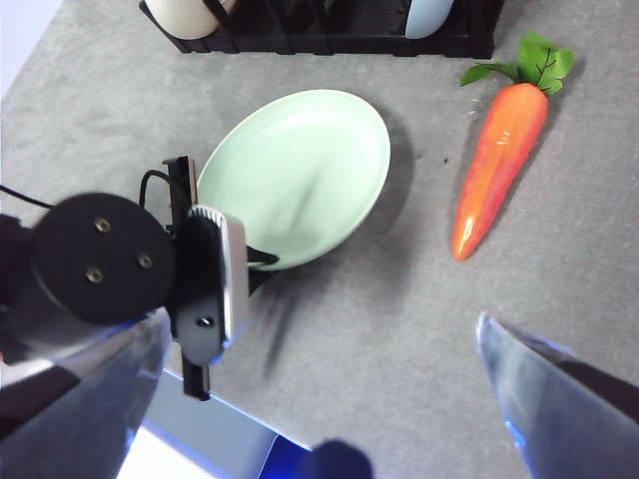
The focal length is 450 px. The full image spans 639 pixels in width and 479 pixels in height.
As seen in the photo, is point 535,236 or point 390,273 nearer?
point 535,236

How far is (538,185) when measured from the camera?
1.125 ft

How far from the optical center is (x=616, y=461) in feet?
0.255

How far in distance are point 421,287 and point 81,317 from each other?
0.794 ft

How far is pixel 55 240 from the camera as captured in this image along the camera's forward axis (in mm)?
186

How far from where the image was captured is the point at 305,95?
448mm

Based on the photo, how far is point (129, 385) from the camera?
0.101 m

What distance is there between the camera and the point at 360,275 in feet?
1.232

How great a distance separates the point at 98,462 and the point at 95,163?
1.875ft

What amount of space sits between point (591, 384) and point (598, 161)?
0.293m

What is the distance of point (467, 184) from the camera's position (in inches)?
13.55

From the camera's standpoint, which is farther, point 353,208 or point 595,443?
point 353,208

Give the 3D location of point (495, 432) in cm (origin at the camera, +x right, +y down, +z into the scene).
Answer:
(11.0, 12.8, 29.7)

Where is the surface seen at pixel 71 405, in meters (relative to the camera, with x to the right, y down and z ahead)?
(-0.047, 0.031, 0.083)

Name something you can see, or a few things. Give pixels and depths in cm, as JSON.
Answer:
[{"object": "plate", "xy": [300, 170], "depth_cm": 44.0}, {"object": "rack", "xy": [329, 41], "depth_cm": 46.6}, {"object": "carrot", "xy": [494, 165], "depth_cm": 33.3}]

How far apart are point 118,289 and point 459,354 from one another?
0.232 m

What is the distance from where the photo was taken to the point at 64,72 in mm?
701

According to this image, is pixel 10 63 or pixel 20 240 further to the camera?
pixel 10 63
